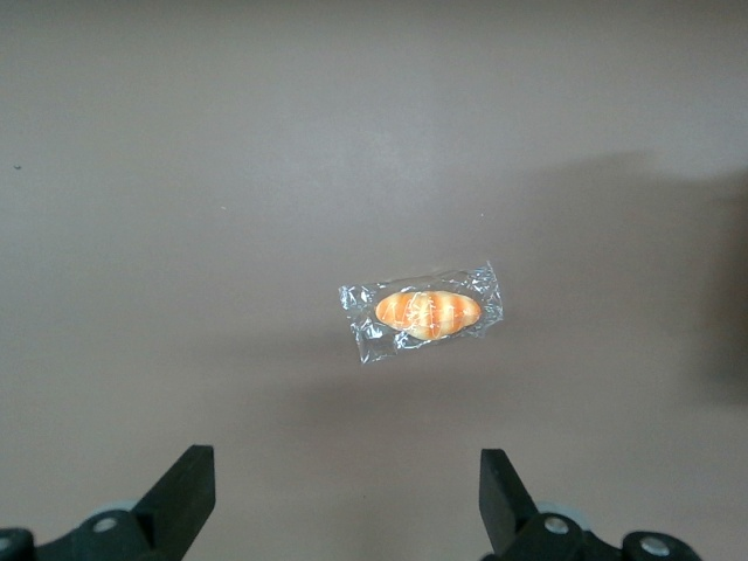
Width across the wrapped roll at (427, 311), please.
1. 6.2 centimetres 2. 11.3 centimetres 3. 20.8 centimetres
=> 1
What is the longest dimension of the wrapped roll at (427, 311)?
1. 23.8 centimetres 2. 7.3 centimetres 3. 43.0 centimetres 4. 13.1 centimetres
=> 4
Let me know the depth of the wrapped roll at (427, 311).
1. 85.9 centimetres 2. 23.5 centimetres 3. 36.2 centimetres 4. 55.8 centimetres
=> 4
